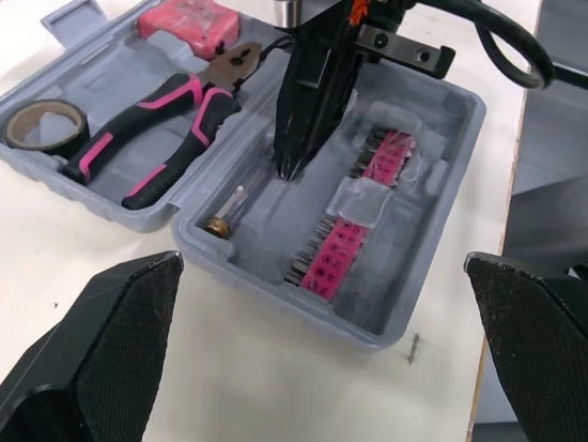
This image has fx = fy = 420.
What's the range from the camera to the spot at x=252, y=218? Report lengths in m.
=> 0.223
Is the spot at x=172, y=206 at less than 0.12 m from the camera? True or false?
=> False
Can you tell how far the spot at x=300, y=349 is from the camera? Report lengths in m.
=> 0.193
